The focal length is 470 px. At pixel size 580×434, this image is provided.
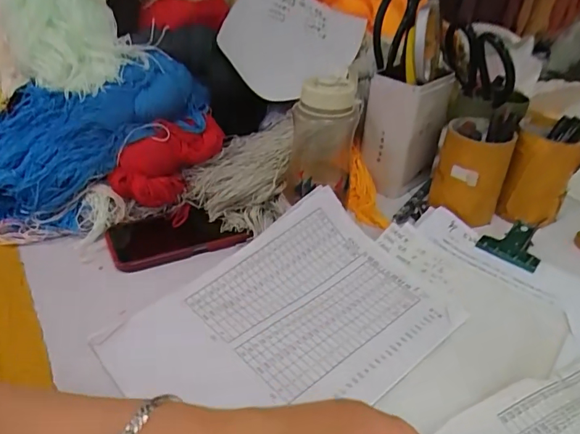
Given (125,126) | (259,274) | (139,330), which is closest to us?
(139,330)

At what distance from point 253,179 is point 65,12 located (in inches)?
12.08

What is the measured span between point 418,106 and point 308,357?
1.142ft

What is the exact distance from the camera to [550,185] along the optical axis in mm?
592

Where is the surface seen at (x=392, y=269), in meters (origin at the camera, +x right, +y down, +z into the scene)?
(0.113, 0.058, 0.520)

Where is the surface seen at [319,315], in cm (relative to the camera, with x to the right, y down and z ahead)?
(2.9, 9.7, 46.2)

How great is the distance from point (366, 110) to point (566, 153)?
0.252 m

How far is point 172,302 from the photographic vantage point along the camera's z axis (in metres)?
0.471

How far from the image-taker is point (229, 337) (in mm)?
434

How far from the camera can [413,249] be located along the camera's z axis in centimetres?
54.9

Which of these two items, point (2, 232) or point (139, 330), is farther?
point (2, 232)

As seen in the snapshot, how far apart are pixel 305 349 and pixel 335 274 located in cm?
10.6

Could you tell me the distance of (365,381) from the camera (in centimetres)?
40.0

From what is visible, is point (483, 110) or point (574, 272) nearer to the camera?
point (574, 272)

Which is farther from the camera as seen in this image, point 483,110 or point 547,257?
point 483,110

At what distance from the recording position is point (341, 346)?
0.433 m

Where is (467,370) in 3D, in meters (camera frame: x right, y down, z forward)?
(0.154, 0.134, 0.410)

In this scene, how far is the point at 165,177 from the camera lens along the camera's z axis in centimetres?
57.2

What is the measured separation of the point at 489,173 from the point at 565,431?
0.998 feet

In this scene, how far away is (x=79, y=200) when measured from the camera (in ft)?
1.772

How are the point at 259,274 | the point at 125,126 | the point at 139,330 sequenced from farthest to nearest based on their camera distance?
the point at 125,126
the point at 259,274
the point at 139,330

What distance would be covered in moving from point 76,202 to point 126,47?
200 mm

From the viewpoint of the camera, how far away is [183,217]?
58.2cm
